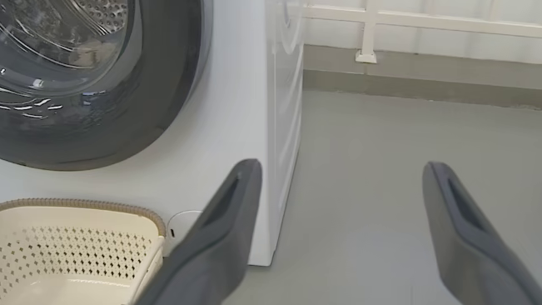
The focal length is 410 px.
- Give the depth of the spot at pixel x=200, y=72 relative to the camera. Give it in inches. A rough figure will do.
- 18 inches.
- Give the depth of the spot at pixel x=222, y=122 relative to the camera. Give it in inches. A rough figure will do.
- 20 inches.
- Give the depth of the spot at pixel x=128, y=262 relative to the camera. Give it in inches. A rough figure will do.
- 26 inches.
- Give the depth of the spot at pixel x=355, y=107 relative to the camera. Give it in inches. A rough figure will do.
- 45 inches.
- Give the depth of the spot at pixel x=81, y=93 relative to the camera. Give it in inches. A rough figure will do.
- 21 inches.
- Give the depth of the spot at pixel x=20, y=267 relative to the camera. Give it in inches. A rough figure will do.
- 26 inches.
